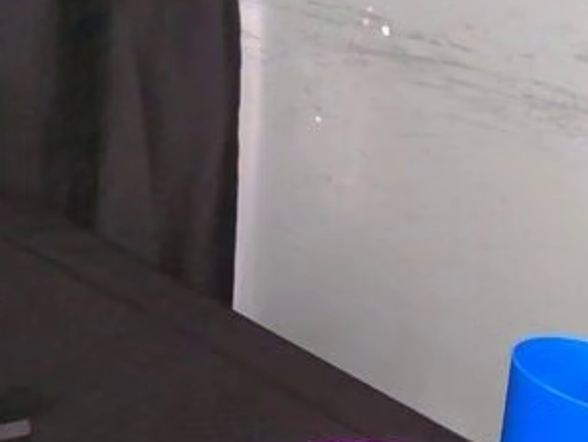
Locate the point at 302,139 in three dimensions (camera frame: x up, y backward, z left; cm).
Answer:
(9.5, -93.4, -1.1)

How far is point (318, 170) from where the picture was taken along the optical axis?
3.052 ft

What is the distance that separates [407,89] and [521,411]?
0.60 metres

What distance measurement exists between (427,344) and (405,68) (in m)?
0.31

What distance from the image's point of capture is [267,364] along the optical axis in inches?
22.59

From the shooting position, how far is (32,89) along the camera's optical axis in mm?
824

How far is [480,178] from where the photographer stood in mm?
780

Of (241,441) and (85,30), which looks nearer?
(241,441)

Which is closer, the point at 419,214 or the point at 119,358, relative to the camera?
the point at 119,358

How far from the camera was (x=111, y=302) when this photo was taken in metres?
0.64

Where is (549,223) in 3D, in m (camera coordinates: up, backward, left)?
(-0.003, -0.740, -0.244)

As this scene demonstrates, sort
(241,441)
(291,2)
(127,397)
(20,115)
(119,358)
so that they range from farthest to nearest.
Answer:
(291,2)
(20,115)
(119,358)
(127,397)
(241,441)

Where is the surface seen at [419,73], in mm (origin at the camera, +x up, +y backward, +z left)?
(147, -798, -127)

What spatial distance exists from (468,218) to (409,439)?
35.2 cm

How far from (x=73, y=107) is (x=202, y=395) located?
1.457 ft

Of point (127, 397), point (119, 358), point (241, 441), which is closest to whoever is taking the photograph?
point (241, 441)

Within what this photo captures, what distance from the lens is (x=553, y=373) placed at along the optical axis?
28.3 cm

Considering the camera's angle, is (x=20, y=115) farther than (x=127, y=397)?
Yes

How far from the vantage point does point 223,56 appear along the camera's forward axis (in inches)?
35.55

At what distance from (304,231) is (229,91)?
0.635 feet

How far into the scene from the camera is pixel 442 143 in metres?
0.80

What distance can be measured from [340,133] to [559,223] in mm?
273

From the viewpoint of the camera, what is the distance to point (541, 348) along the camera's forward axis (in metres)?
0.28
